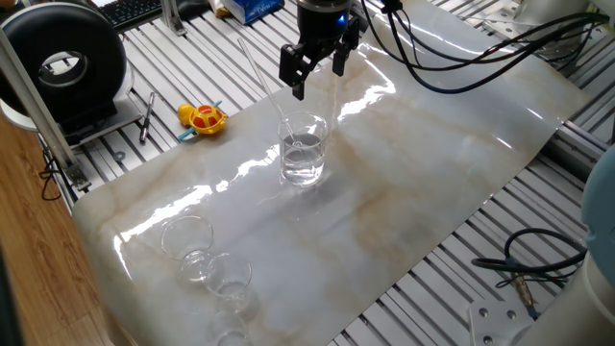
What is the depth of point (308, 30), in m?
0.628
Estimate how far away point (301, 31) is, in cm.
64.2
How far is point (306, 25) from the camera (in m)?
0.626
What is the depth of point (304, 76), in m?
0.682
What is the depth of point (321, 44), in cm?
65.8
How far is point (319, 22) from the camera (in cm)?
61.2
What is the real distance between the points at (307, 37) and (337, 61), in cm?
11.6
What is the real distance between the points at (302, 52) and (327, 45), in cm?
4.0
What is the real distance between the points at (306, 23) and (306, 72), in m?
0.080
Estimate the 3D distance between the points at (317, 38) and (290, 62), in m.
0.054
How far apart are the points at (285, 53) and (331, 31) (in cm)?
7.2
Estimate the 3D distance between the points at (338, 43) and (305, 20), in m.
0.078
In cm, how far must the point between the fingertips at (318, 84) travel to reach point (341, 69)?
4.6
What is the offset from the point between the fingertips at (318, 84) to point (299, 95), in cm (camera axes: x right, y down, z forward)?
-3.2, 2.4, -3.0
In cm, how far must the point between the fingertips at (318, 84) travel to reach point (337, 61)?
5.0
